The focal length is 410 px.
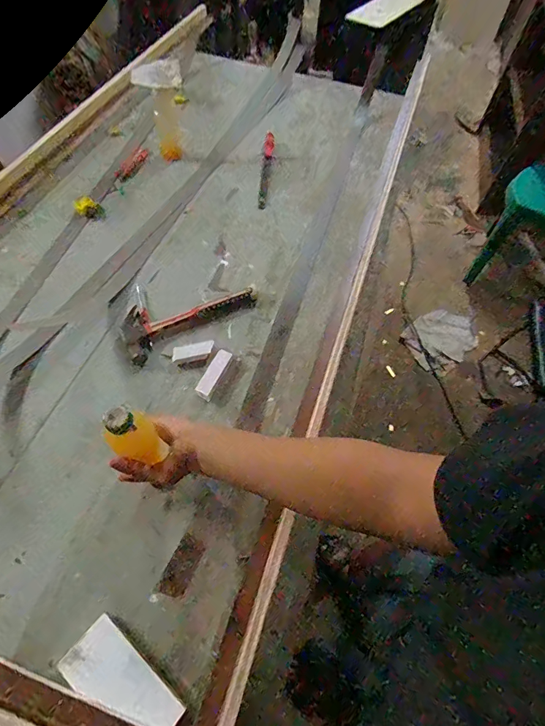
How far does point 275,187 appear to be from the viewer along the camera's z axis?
3.436 ft

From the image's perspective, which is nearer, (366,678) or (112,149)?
(366,678)

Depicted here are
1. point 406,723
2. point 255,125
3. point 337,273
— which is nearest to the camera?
point 406,723

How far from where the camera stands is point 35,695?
17.80 inches

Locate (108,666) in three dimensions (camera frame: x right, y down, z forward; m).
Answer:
(-0.191, 0.353, 0.474)

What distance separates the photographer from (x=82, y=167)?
3.426ft

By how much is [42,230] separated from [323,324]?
0.694 m

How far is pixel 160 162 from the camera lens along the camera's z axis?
3.512 ft

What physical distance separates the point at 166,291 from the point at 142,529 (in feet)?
1.522

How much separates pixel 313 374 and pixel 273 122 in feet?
3.131

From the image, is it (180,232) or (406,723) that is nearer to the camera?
(406,723)

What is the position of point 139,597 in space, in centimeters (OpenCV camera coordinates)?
(-17.4, 30.7, 53.5)

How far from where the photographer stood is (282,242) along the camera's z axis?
0.949m

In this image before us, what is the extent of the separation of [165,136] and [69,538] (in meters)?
0.973

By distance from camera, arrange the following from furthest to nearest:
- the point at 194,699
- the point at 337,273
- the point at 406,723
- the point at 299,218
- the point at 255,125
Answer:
the point at 255,125
the point at 299,218
the point at 337,273
the point at 194,699
the point at 406,723

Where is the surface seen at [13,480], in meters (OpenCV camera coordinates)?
(-0.395, 0.180, 0.625)

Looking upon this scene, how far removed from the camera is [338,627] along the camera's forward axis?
45.6 centimetres

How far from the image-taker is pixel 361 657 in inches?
17.29

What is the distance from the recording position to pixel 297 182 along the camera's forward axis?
1.062 meters

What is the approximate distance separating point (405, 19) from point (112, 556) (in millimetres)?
1957

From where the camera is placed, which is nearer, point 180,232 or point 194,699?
point 194,699

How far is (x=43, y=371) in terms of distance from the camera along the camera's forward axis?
717mm

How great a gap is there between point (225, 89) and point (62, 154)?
57.5 centimetres
